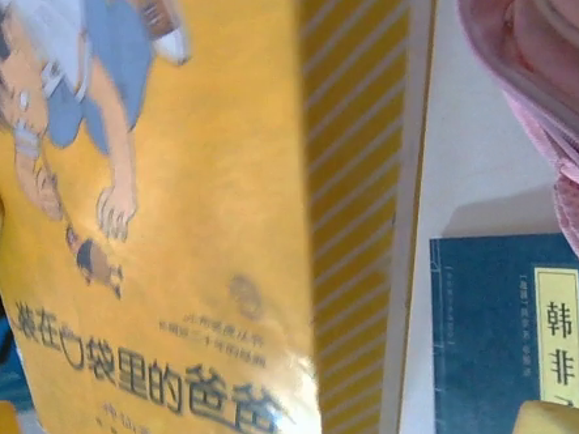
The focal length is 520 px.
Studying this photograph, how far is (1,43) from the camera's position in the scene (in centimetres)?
11.8

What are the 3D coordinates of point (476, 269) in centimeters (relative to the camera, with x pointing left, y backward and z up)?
(-10.8, -30.4, -3.1)

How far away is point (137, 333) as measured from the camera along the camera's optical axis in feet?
0.402

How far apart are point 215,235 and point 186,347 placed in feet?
0.106

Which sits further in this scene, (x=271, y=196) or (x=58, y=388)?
(x=58, y=388)

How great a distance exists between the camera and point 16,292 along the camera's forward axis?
0.168 meters

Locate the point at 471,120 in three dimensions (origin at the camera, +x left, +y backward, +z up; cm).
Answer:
(-11.0, -32.2, 5.8)

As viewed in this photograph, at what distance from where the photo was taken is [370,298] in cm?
8.7

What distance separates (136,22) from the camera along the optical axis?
88 millimetres

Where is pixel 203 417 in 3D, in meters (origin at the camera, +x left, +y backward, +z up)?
(0.020, -0.115, -0.046)

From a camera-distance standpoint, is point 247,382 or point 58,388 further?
point 58,388

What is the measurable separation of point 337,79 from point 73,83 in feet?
0.202

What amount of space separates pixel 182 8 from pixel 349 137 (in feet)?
0.109

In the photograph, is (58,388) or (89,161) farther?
(58,388)

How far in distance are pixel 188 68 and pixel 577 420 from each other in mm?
85

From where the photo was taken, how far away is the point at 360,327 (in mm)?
88

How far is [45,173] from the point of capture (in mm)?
127

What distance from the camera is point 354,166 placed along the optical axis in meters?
0.077

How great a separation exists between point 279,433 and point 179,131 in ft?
0.197

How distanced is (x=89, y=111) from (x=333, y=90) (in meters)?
0.058

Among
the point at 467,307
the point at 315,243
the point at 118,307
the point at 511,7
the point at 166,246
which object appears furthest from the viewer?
the point at 467,307

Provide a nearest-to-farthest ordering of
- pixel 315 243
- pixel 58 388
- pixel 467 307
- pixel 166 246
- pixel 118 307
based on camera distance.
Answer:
pixel 315 243 → pixel 166 246 → pixel 118 307 → pixel 58 388 → pixel 467 307

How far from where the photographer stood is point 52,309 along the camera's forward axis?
0.154m
